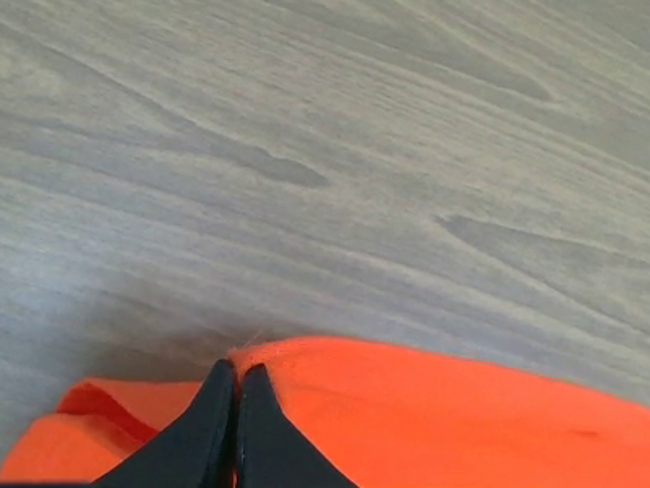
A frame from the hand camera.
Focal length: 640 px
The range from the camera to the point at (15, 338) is 8.4 in.
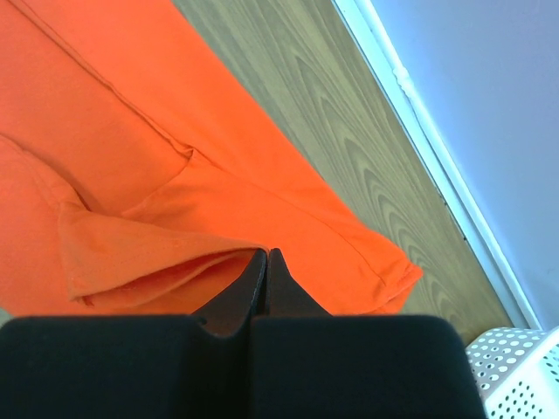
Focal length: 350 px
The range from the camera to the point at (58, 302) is 9.8 in.
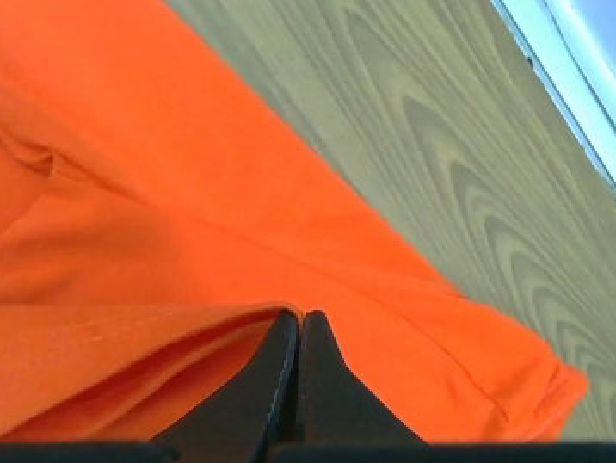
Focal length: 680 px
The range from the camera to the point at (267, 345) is 4.8 in.
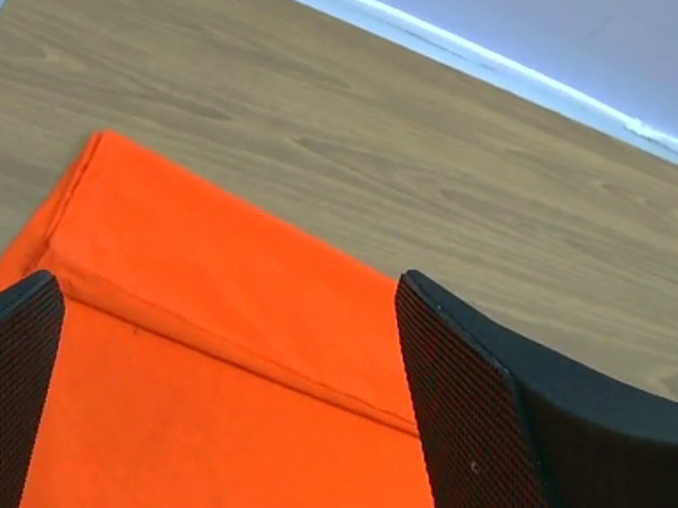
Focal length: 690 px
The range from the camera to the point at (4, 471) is 4.4 in.
